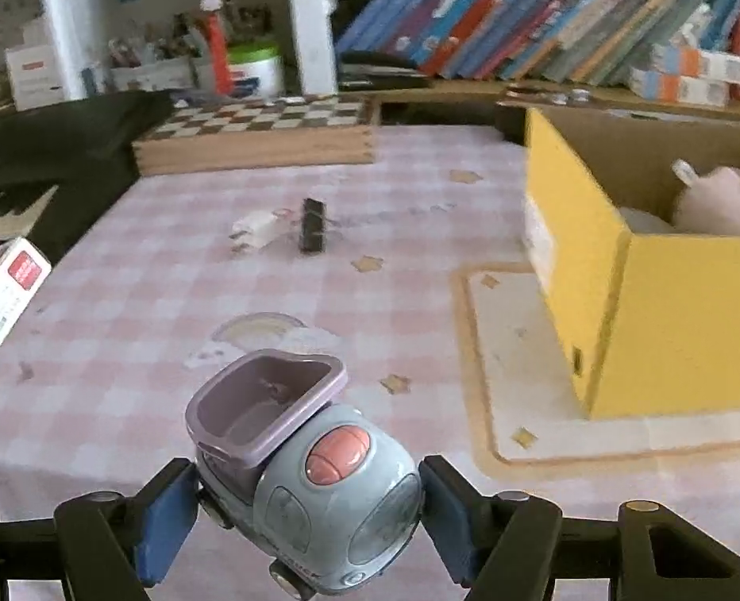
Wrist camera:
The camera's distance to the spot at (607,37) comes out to 77.3 centimetres.
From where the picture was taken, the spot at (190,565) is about 33.2 centimetres away.
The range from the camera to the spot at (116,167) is 66.2 centimetres.
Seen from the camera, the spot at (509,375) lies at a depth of 36.2 centimetres.
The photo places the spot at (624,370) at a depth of 30.4 centimetres.
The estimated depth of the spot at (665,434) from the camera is 31.1 centimetres.
